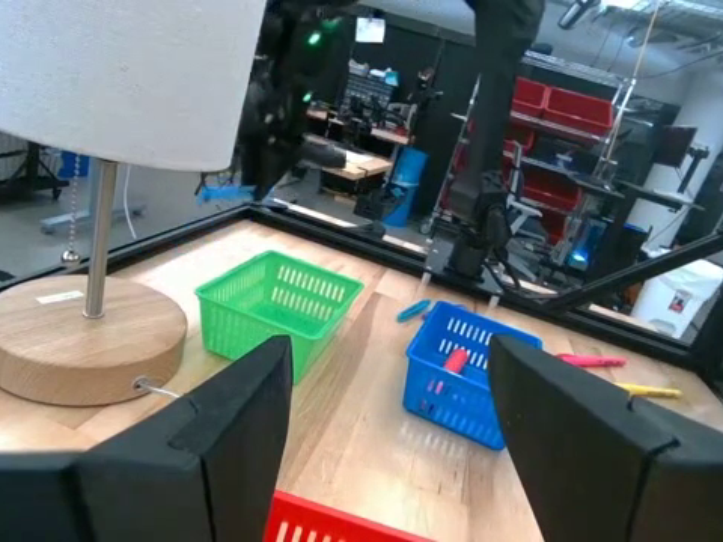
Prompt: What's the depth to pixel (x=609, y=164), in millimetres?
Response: about 3906 mm

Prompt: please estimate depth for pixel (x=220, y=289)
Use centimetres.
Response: about 44 cm

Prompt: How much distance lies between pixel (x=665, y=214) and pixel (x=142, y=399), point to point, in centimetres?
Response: about 400 cm

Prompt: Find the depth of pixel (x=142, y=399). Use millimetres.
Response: about 346 mm

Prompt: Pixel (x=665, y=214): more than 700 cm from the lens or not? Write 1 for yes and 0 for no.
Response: 0

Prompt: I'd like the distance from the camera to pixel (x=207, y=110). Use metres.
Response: about 0.29 m

